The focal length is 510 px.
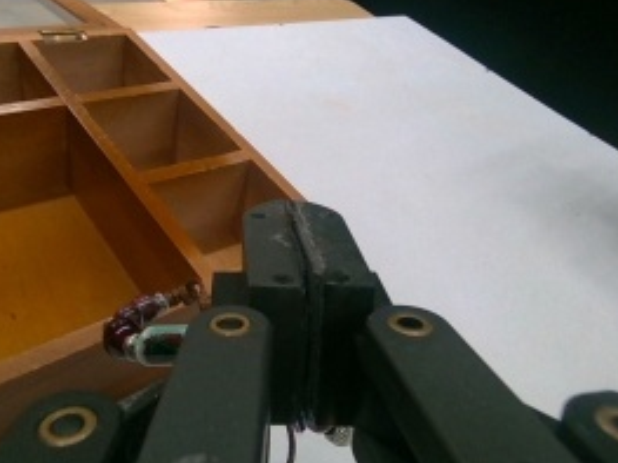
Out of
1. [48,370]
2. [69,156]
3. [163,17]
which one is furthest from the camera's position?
[163,17]

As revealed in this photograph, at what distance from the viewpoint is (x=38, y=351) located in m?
0.139

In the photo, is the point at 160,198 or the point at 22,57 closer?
the point at 160,198

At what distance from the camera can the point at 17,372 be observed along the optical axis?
0.133m

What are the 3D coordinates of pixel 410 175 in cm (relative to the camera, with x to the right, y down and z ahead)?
(6.9, -4.0, 37.5)

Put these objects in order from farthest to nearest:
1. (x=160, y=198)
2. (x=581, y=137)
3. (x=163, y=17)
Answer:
(x=581, y=137), (x=163, y=17), (x=160, y=198)

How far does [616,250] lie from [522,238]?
75 mm

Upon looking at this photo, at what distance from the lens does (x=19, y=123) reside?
21.4cm

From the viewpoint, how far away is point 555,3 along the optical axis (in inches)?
40.23

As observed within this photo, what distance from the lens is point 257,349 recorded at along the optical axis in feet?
0.225

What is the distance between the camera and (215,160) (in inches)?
9.05

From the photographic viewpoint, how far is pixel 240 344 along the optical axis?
69mm

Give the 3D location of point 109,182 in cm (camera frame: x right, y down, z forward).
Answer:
(-8.7, -2.2, 21.4)

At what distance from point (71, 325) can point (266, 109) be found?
0.762 feet

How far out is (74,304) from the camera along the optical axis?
0.207 m

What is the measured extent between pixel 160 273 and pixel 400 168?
0.225 m

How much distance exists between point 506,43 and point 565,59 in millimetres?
120

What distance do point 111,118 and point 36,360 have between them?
0.480 ft

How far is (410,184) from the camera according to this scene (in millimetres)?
365

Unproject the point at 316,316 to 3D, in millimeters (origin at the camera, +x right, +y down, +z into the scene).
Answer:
(1, 14, 85)

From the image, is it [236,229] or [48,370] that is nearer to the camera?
[48,370]

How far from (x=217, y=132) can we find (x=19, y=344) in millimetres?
134

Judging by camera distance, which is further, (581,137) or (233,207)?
(581,137)
